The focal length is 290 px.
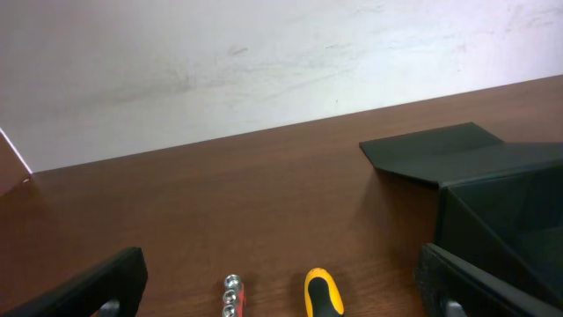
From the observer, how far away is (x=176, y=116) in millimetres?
601

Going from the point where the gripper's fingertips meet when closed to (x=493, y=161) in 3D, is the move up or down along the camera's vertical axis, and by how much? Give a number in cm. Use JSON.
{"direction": "up", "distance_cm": 3.1}

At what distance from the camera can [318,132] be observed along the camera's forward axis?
57.8cm

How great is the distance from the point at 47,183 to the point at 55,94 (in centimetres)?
17.9

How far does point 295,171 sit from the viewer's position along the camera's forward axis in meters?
0.47

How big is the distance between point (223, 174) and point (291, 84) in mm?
239

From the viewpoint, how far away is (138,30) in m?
0.52

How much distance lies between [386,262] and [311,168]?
0.671 ft

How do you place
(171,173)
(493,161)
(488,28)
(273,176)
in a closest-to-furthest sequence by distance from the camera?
(493,161), (273,176), (171,173), (488,28)

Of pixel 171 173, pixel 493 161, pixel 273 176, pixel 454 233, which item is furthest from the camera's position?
pixel 171 173

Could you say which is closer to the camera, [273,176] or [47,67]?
[273,176]

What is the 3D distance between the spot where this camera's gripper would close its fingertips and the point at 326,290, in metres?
0.17

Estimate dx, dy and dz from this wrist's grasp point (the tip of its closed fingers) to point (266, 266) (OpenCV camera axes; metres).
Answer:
(-0.016, 0.081, 0.212)

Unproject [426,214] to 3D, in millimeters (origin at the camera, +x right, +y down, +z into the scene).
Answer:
(170, 65, 336)

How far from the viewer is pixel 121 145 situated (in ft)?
2.03

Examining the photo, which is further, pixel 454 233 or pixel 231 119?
pixel 231 119

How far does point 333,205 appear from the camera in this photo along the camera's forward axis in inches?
14.83

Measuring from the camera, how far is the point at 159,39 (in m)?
0.53

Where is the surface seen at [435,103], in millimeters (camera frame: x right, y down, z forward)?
(327, -120, 609)

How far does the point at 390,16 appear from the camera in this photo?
0.54 meters

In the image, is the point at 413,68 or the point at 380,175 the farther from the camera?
the point at 413,68

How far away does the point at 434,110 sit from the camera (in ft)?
1.90

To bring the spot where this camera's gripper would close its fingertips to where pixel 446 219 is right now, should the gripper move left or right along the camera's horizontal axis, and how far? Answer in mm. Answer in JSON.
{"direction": "right", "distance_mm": 148}

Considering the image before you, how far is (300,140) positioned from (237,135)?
15.1 centimetres

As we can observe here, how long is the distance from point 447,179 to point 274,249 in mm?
194

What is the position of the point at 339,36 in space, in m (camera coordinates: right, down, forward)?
(0.111, -0.239, 0.554)

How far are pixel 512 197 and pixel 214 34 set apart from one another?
513mm
